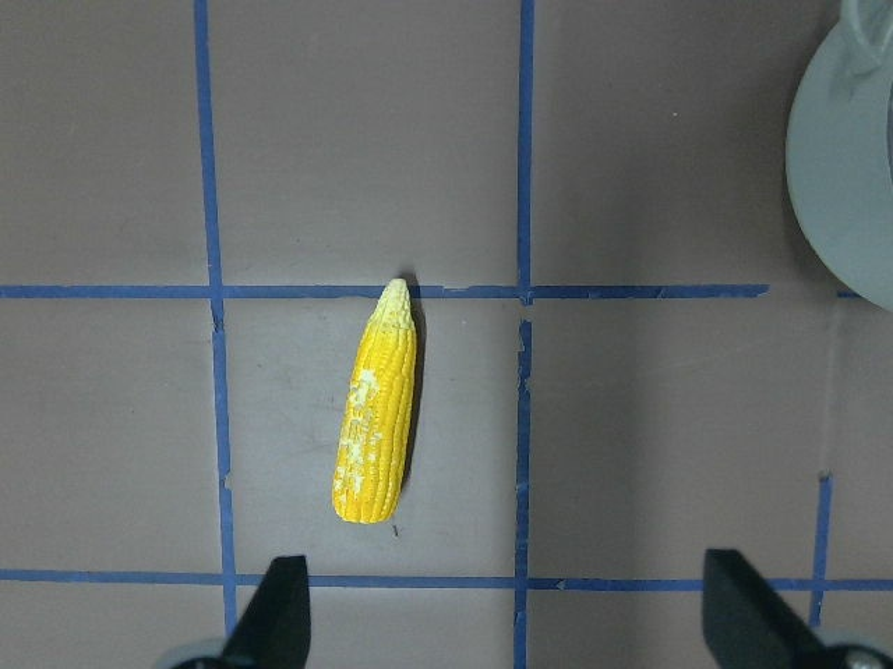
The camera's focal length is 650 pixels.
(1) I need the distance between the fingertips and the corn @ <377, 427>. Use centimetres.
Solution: 31.4 cm.
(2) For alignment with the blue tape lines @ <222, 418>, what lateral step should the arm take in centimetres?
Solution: 19.7 cm left.
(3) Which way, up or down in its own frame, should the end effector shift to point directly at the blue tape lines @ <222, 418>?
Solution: Down.
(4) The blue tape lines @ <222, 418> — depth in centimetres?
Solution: 51.7 cm.
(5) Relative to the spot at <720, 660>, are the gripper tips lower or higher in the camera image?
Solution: Higher.
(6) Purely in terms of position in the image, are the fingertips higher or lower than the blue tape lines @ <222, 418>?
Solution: Lower.
